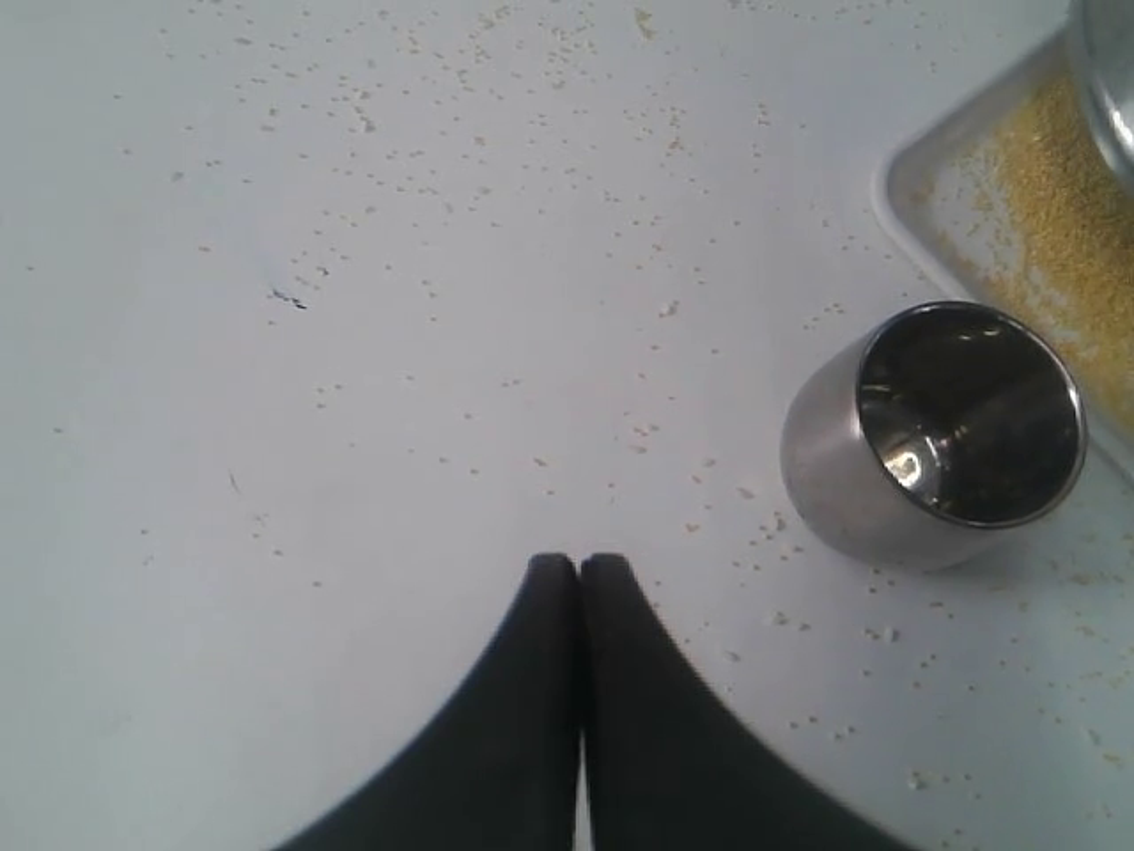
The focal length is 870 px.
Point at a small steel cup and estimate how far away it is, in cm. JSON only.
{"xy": [934, 438], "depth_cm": 31.2}
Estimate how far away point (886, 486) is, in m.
0.244
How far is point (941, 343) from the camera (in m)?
0.279
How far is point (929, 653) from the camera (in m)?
0.304
